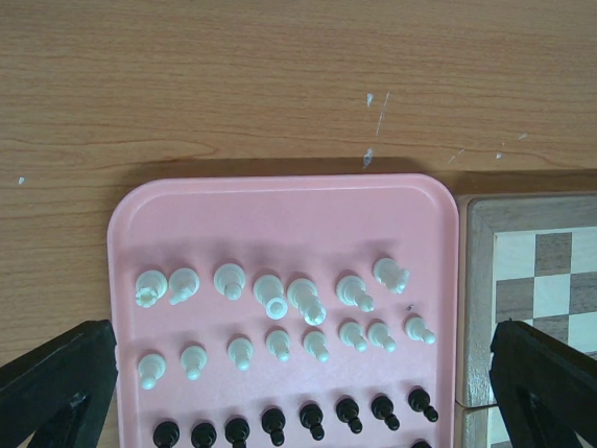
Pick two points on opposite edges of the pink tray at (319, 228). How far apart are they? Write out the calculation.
Real span ≈ 22.1 cm
Opposite edges: (112, 311), (455, 311)
Apparent span = 455 − 112 = 343 px
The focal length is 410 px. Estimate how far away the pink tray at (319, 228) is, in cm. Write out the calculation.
Distance = focal length × real span ÷ apparent span = 410 × 22.1 ÷ 343 = 26.4 cm
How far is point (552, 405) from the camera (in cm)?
7.2
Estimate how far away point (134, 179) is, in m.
0.240
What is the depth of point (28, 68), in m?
0.222
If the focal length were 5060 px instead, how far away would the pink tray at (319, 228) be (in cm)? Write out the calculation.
Distance = focal length × real span ÷ apparent span = 5060 × 22.1 ÷ 343 = 326.0 cm
